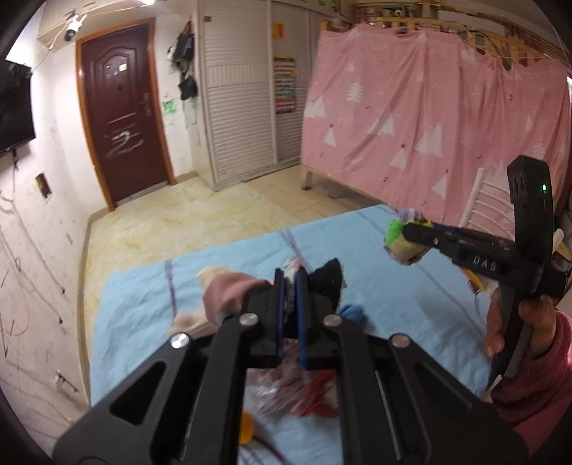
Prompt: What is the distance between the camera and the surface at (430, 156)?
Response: 44.6 in

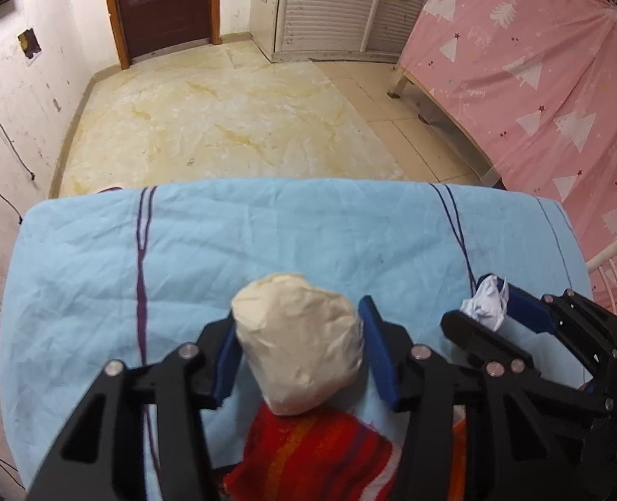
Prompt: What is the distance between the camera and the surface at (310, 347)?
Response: 3.5 in

